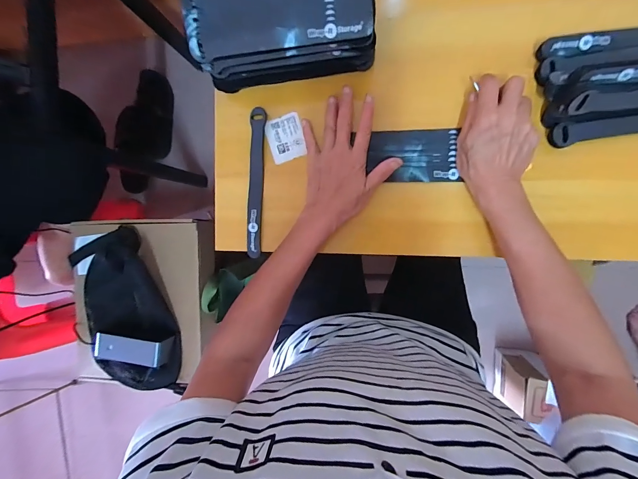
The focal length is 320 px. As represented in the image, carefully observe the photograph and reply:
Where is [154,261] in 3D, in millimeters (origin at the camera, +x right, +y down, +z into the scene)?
(-325, 44, 636)

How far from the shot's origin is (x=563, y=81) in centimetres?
35.6

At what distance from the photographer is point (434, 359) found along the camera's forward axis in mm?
367

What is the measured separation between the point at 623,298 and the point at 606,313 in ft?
0.177

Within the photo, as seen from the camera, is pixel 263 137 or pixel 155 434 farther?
pixel 263 137

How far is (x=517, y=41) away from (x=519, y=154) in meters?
0.154

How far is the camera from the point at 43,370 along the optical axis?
1276 mm

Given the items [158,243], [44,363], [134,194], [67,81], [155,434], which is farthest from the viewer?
[44,363]

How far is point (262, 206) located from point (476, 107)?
0.943ft

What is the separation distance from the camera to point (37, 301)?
110.1 centimetres

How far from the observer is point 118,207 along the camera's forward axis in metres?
1.096

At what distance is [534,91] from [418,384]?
14.38 inches

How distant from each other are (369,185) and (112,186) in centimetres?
96.7

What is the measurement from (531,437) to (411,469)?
4.62 inches

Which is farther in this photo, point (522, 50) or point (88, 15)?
point (88, 15)

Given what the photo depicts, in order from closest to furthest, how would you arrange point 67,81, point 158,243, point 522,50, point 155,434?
point 155,434 < point 522,50 < point 158,243 < point 67,81

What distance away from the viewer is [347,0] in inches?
13.19

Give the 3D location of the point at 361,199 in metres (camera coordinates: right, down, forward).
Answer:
(0.052, -0.049, 0.396)

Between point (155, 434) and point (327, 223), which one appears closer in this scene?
point (155, 434)

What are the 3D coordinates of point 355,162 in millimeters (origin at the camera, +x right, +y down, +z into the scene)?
(45, -95, 397)

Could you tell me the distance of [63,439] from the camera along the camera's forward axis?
1.203m

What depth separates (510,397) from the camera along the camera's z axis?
807mm

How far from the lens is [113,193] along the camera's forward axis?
1.050m
